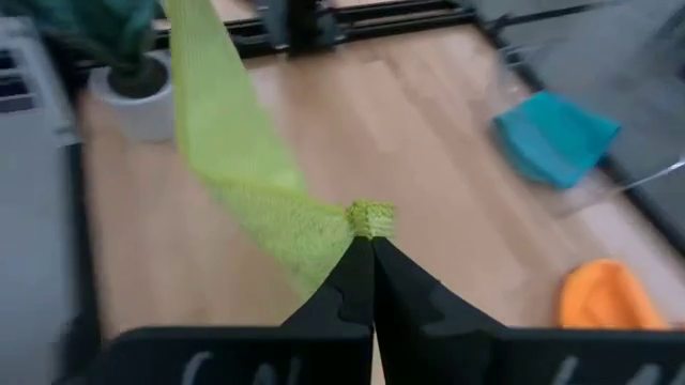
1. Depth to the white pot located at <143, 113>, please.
42.0 centimeters
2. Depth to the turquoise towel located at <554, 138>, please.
55.2 centimeters
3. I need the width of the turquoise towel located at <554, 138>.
17.0 centimeters
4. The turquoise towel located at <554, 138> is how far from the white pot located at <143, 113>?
59.4 centimeters
